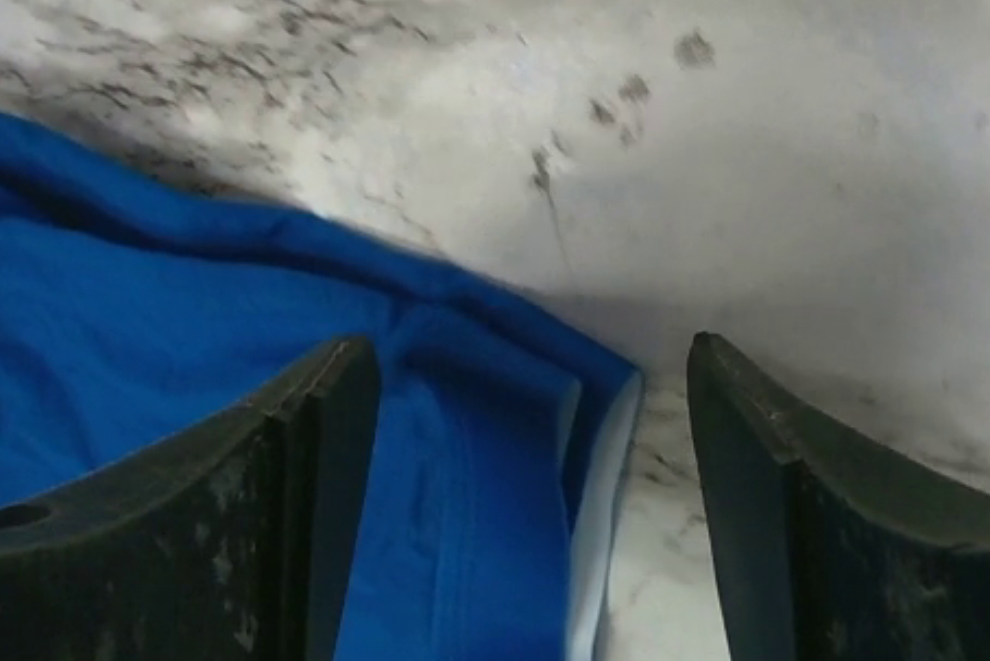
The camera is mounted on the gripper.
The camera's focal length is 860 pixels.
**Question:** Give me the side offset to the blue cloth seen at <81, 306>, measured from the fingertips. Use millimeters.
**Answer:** Left 106 millimeters

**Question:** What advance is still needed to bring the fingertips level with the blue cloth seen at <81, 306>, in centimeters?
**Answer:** 3.4 centimeters

